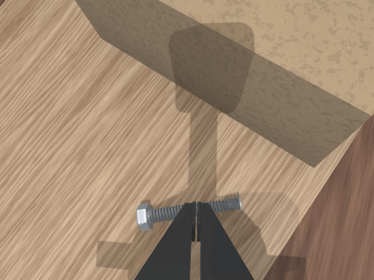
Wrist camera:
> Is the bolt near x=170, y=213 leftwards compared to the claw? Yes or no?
Yes
